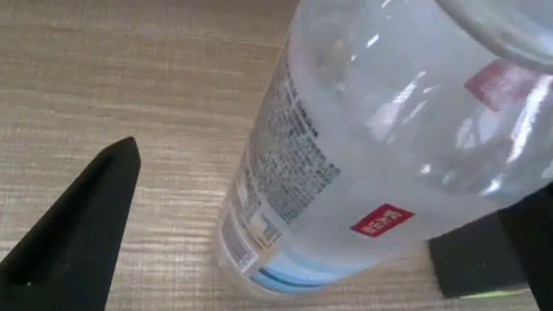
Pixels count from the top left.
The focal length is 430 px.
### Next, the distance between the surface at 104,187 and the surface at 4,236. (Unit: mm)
136 millimeters

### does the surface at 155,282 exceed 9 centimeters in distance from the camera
yes

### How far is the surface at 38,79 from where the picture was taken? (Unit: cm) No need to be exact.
23 centimeters

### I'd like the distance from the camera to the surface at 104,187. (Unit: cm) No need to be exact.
10 centimeters

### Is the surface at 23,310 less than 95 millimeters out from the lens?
yes

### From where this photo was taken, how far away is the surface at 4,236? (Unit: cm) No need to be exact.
20 centimeters

